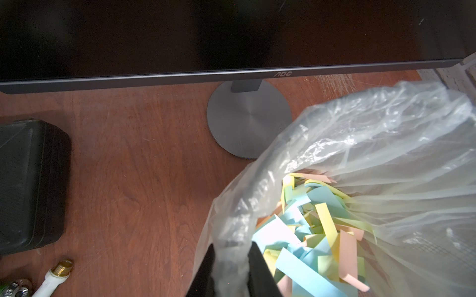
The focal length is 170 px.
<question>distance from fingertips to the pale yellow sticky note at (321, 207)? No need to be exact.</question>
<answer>0.13 meters from the fingertips.</answer>
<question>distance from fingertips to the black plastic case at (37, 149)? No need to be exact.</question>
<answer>0.34 meters from the fingertips.</answer>
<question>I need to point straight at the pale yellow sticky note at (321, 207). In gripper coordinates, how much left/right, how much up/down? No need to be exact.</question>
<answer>Move 0.09 meters to the right and 0.05 meters down.</answer>
